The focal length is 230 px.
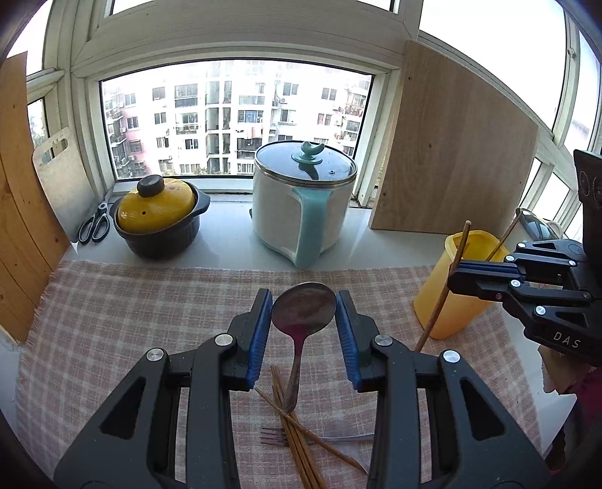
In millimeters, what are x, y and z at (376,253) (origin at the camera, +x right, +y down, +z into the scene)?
(145, 31, 437)

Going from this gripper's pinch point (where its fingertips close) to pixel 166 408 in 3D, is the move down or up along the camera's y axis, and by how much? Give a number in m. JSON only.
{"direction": "down", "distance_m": 0.019}

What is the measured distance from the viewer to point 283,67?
14.87 inches

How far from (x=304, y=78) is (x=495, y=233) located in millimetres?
707

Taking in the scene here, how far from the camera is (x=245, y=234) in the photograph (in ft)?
1.405

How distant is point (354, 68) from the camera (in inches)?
14.37

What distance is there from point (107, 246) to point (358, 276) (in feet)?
1.599

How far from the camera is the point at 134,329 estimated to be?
0.245 meters

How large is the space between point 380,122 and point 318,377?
1.547 ft

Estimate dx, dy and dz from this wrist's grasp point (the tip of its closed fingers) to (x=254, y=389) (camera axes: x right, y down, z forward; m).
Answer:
(-0.053, 0.135, 0.086)

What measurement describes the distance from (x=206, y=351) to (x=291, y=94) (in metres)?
0.490

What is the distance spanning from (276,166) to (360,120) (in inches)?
10.99

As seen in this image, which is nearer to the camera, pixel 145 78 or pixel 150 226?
pixel 150 226

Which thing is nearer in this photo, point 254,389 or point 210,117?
point 254,389

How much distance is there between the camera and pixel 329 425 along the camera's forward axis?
201 millimetres

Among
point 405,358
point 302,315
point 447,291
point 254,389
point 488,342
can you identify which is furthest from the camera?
point 488,342

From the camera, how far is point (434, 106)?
34.7cm

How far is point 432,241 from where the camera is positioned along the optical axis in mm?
495

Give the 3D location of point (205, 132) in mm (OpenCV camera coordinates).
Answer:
(-217, -235, 451)

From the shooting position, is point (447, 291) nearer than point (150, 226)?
Yes

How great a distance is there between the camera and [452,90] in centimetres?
32.5

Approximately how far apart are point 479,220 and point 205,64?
78.0 centimetres

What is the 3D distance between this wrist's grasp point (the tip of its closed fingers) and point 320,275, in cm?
24.8

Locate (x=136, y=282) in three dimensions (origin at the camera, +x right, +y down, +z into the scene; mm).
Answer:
(-266, 73, 300)

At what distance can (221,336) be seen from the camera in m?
0.079

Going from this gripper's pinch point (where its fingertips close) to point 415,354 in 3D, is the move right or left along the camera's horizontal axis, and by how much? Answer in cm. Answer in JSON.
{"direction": "right", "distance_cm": 4.3}

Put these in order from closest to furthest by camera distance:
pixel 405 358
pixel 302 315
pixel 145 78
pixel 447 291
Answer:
1. pixel 405 358
2. pixel 302 315
3. pixel 447 291
4. pixel 145 78
